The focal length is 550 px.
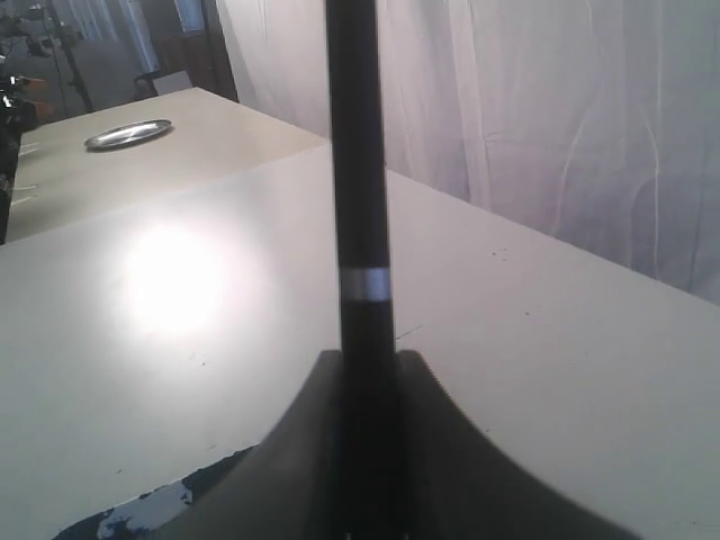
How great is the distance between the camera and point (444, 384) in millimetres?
489

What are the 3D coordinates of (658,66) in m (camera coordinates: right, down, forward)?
(0.319, -0.191, 0.596)

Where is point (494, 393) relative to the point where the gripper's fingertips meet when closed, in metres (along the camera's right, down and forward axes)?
(0.113, 0.091, 0.351)

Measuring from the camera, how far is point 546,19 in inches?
28.10

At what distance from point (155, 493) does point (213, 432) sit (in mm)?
72

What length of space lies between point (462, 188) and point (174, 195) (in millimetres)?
558

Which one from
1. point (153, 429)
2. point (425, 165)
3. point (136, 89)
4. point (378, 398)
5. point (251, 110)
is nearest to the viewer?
point (378, 398)

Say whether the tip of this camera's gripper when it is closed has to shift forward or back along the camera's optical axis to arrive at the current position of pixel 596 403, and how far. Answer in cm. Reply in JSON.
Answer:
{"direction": "forward", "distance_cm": 32.3}

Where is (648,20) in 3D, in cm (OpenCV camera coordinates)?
(30.5, -23.8, 59.0)

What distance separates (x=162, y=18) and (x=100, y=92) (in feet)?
1.882

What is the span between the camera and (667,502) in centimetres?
36.0

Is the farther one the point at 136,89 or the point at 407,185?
the point at 136,89

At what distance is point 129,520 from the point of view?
1.316ft

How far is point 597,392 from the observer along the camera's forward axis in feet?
1.490

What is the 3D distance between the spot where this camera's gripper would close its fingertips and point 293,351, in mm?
460

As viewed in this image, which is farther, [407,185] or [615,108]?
[407,185]

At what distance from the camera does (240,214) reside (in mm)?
940

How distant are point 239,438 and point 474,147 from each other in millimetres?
646

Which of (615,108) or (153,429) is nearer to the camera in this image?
(153,429)

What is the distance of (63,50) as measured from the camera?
275.1cm

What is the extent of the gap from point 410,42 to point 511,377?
72.3cm

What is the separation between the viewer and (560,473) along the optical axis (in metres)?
0.392

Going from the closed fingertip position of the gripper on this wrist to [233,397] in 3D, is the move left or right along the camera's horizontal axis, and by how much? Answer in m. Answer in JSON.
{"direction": "left", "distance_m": 0.119}

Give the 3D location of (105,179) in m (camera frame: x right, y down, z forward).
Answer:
(-0.583, -0.153, 1.282)

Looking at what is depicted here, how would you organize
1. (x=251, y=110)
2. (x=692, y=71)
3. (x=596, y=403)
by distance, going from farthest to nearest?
(x=251, y=110), (x=692, y=71), (x=596, y=403)

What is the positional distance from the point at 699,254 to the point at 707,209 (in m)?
0.057

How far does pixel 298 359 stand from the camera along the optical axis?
55.6cm
